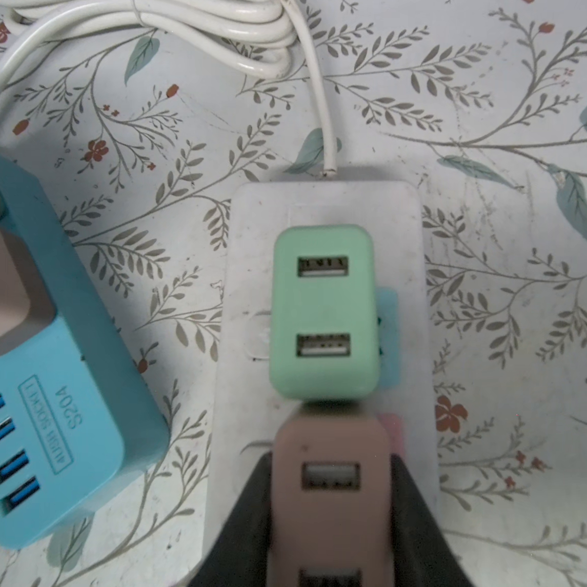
- Next: the white power strip or the mint-green plug at pixel [324, 313], which is closer to the camera?
= mint-green plug
- The mint-green plug at pixel [324, 313] width, in meters? Digits only.
= 0.025
- Checking: how far is the dusty-pink plug at pixel [330, 488] from my camera right now, in meters? Digits only.
= 0.072
